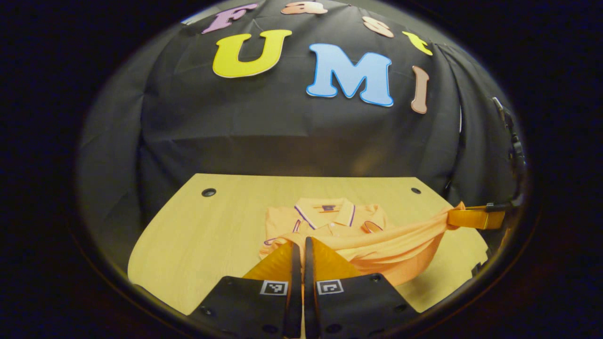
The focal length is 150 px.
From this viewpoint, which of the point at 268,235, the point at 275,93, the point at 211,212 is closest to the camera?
the point at 268,235

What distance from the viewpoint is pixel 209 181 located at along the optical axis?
55.0 centimetres

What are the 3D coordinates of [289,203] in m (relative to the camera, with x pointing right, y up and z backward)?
(-0.039, -0.107, -0.471)

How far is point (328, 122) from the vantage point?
0.556 m

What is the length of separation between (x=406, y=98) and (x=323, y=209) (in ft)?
2.245

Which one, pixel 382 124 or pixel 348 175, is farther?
pixel 348 175

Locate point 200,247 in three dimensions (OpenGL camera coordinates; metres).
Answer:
(-0.238, -0.196, -0.254)

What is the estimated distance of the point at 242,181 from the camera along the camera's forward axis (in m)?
0.579

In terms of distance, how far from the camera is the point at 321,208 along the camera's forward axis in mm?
430

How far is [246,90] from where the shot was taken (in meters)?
0.473

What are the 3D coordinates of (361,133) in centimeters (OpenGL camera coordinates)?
(25.1, 19.4, -57.8)

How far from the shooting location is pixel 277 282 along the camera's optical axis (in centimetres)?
6.6

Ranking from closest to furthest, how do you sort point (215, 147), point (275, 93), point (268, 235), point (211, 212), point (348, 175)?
point (268, 235) < point (211, 212) < point (275, 93) < point (215, 147) < point (348, 175)

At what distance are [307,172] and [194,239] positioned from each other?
51.5cm

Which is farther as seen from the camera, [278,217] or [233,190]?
[233,190]

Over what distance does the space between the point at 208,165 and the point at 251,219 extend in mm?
407

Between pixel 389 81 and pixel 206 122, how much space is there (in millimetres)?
825

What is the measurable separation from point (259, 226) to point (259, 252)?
0.317ft

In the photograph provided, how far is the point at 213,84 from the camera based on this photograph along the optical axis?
43.5cm

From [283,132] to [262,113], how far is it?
0.405 ft

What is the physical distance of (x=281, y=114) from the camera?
0.531 metres

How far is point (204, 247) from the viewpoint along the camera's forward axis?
0.257m

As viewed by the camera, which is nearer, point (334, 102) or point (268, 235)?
point (268, 235)
